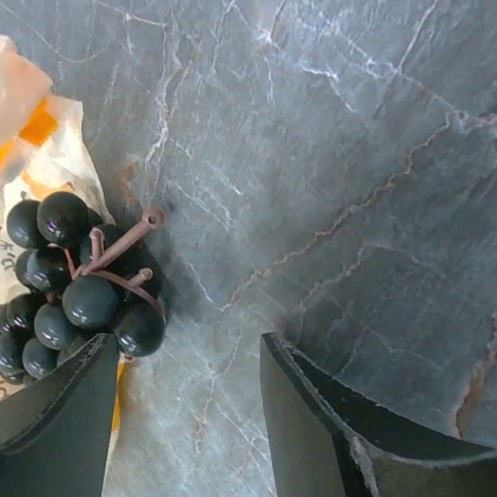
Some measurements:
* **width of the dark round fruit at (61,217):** 1.8 centimeters
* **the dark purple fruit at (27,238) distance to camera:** 18.8 centimeters
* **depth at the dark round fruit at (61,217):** 17.8 centimeters
